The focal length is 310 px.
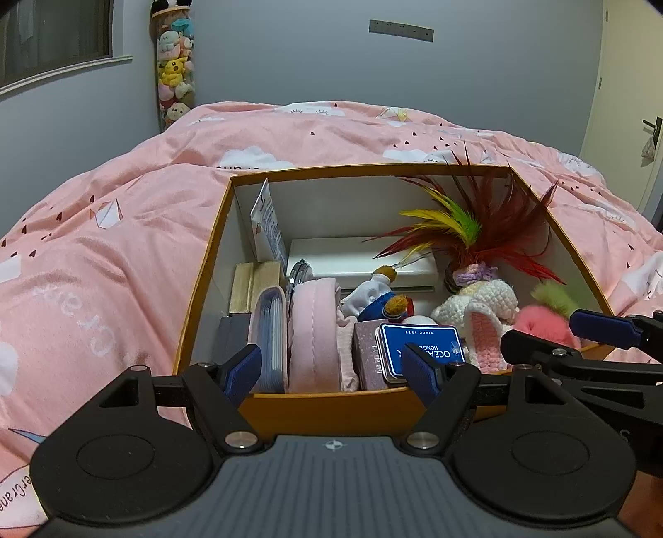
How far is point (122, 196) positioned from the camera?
385 mm

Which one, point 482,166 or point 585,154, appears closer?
point 482,166

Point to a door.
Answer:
(630,103)

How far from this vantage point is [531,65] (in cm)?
149.6

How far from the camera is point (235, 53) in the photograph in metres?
1.61

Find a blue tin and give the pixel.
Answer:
[423,339]

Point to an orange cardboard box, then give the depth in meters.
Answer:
(332, 403), 0.139 meters

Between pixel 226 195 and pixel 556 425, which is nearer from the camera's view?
pixel 556 425

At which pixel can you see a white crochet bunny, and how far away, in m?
(485, 306), 0.197 m

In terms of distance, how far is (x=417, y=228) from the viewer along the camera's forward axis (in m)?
0.26

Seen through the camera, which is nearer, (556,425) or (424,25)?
(556,425)

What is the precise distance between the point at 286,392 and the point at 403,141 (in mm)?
672

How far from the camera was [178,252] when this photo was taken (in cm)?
26.6

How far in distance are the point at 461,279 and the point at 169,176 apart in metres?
0.42

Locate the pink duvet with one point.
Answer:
(124, 248)

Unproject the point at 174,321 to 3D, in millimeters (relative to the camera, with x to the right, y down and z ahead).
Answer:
(-127, 37, 222)

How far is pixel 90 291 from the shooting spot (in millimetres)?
173

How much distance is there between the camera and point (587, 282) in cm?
18.3

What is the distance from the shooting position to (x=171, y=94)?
1.61m

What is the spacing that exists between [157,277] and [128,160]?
373 mm

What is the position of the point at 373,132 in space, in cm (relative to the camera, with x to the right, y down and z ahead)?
(9.0, -32.3, 64.1)

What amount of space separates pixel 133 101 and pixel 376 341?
2101 mm

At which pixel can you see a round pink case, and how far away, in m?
[313, 331], 0.157 m
